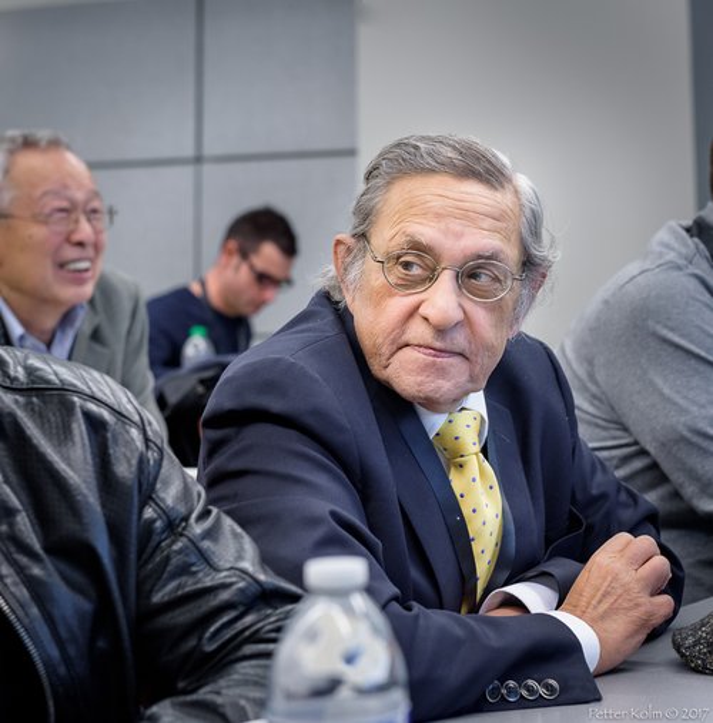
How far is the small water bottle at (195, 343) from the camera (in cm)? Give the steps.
Edges: (194, 324), (194, 363)
Actual size: about 13.2 cm
Size in the image = 363 - 324 = 39 px
Focal length: about 1220 px
Depth = focal length * actual size / size in the image = 1220 * 13.2 / 39 = 412.9 cm
